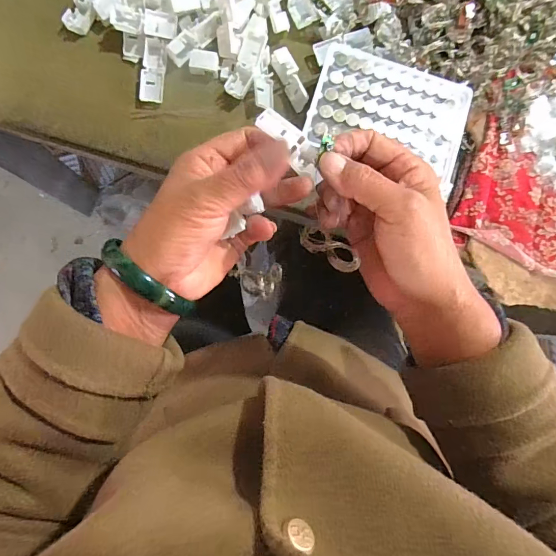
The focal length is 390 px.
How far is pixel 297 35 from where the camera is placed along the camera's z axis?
36.1 centimetres

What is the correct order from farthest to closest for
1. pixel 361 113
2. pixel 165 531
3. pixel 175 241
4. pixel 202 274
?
pixel 361 113
pixel 202 274
pixel 175 241
pixel 165 531

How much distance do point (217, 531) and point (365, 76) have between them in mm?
338

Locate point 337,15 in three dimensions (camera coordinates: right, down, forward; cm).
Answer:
(5.4, -23.8, 34.9)

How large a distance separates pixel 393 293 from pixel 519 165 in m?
0.202

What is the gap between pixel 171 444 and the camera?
22.2 centimetres

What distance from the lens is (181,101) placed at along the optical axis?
1.129 ft

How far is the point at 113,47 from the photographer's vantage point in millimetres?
346

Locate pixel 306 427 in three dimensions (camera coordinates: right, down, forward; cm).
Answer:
(1.5, 7.9, 20.4)

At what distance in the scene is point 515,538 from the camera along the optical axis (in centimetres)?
16.6

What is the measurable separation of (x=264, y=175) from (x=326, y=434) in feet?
0.473

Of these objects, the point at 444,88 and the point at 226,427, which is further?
the point at 444,88

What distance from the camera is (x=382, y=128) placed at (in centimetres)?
32.1

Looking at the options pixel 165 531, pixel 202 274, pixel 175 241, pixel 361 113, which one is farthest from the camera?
pixel 361 113

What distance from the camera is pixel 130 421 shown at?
255 millimetres

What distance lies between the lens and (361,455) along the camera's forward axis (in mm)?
193

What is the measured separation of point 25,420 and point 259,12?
36.5 centimetres

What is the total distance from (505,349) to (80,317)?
9.91 inches

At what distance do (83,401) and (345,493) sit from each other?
0.499 feet

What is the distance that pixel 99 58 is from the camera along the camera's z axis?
0.348m

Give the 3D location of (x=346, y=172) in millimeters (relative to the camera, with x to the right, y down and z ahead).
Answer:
(41, -63, 229)

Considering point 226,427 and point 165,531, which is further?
point 226,427
